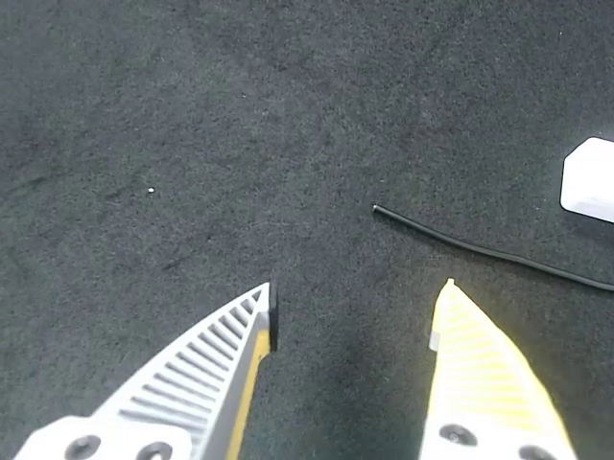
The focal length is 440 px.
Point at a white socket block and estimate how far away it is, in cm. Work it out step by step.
Pixel: (587, 191)
Edge pixels: (587, 140), (587, 215)
Size in pixels = 215 − 140 = 75 px
Actual size ≈ 3.3 cm
Depth = focal length × actual size / size in pixels = 440 × 3.3 / 75 = 19.4 cm
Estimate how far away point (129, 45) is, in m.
0.211
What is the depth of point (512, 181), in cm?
20.2
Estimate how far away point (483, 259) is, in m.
0.189
